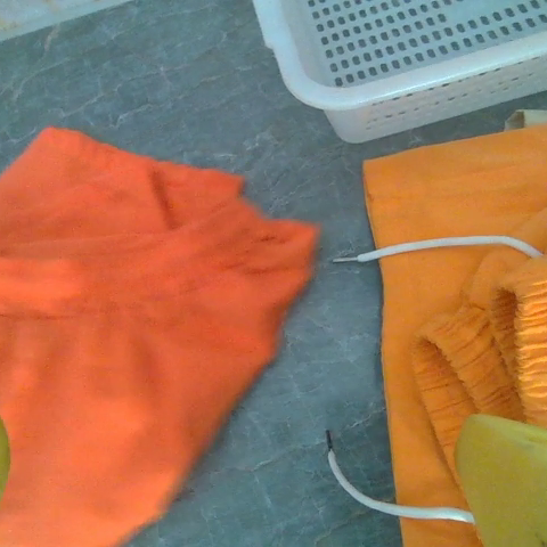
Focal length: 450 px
Q1. Suppose the white drawstring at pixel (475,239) were carried across to the other side of the gripper. Would the gripper then be to the right of it, as the camera sees it?
A1. yes

Q2. Suppose a camera move to centre the basket at pixel (382,68) is too large. Which side of centre will the basket at pixel (382,68) end up on, right or left?
A2. left

Q3. To close the sideways distance to the white drawstring, should the arm shift right or left as seen by the wrist camera?
A3. right

Q4. Would swinging the camera left bring the orange shorts at pixel (101,304) closer to the middle of the image?
A4. yes

